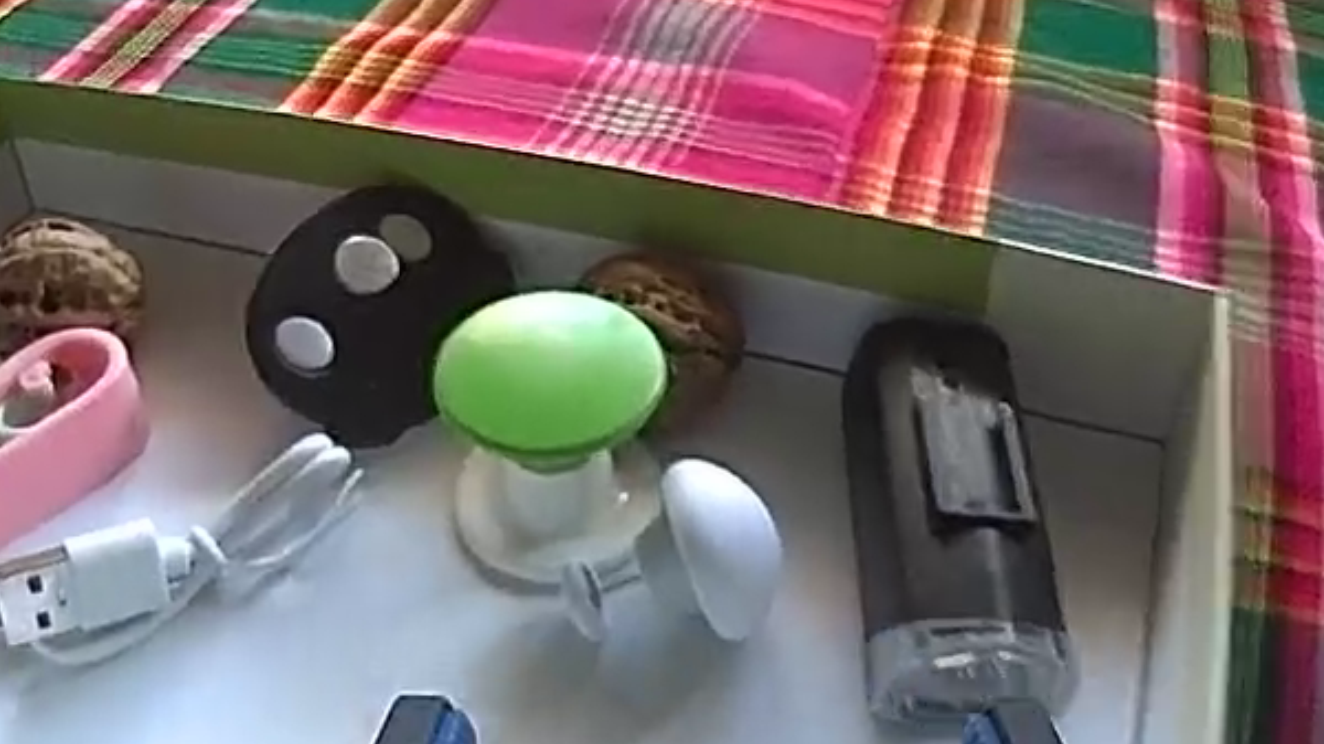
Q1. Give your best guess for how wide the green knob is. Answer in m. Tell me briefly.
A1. The width of the green knob is 0.033 m.

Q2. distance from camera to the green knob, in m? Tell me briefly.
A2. In camera coordinates, the green knob has a depth of 0.193 m.

